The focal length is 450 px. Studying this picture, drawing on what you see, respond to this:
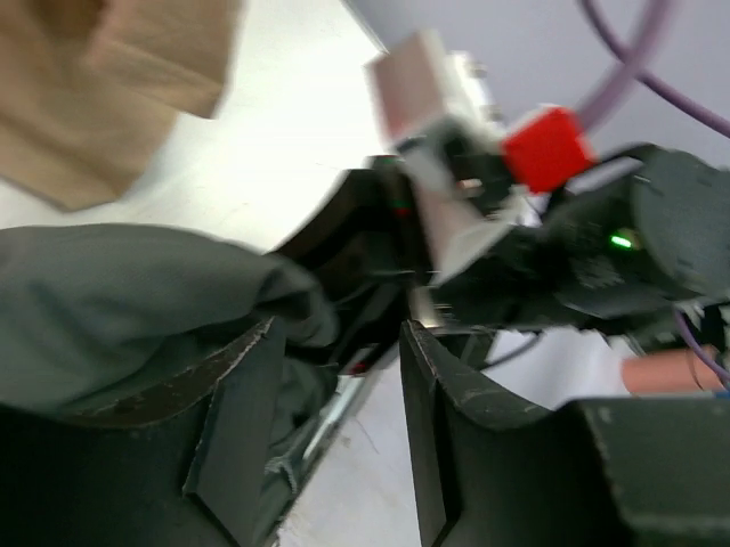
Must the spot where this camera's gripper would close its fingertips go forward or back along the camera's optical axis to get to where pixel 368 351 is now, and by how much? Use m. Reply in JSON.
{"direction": "forward", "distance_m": 0.065}

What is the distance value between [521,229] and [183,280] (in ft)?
0.507

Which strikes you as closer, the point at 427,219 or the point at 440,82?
the point at 440,82

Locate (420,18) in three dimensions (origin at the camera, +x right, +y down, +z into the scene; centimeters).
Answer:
(8.9, -36.0, 61.7)

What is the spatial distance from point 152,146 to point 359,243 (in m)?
0.247

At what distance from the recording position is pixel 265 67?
0.463m

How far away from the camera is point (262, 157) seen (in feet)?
1.400

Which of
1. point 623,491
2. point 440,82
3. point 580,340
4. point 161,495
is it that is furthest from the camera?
point 580,340

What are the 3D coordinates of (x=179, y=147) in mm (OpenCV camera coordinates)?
(-149, -110, 375)

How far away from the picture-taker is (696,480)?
31mm

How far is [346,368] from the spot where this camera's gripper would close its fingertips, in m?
0.086

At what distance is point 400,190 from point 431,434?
11.5 cm

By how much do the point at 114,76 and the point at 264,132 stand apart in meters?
0.209

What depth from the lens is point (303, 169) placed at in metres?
0.455

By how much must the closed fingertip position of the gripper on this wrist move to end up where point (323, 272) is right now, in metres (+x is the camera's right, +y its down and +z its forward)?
(-0.009, -0.019, 0.042)

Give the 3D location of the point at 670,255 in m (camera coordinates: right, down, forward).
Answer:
(0.107, -0.008, 0.152)

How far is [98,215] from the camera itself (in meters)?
0.319

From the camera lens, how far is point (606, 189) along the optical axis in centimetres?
16.9

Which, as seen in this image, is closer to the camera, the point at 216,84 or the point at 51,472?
the point at 51,472

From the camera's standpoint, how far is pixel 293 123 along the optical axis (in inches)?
18.31

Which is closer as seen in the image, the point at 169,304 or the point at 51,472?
the point at 51,472

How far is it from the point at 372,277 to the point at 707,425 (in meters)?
0.133

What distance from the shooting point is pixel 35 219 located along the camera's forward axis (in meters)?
0.294

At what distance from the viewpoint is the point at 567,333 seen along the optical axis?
0.691 m

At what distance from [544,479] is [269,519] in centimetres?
33.3

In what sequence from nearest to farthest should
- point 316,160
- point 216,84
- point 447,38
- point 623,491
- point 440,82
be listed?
point 623,491 < point 440,82 < point 216,84 < point 316,160 < point 447,38

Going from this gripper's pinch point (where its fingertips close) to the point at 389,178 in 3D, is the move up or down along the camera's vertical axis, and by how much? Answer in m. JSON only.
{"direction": "up", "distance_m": 0.058}
